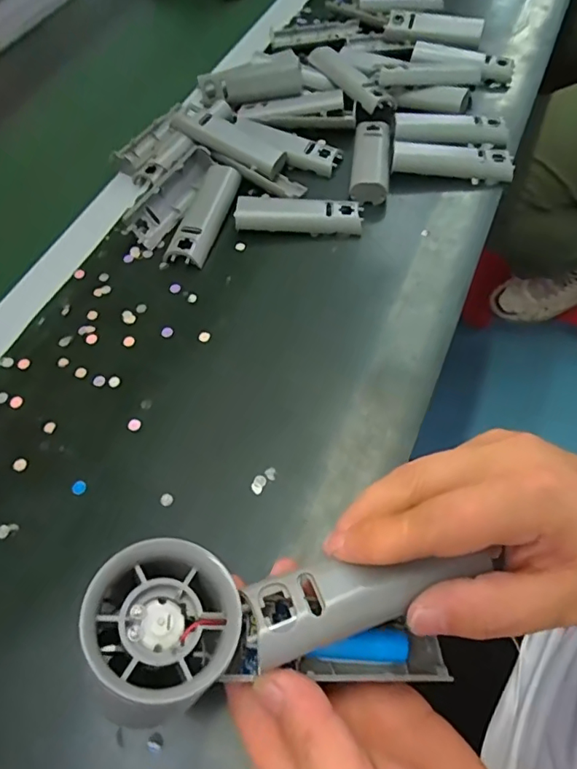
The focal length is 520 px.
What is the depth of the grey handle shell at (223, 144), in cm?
46.4
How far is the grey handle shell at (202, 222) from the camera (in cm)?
43.8
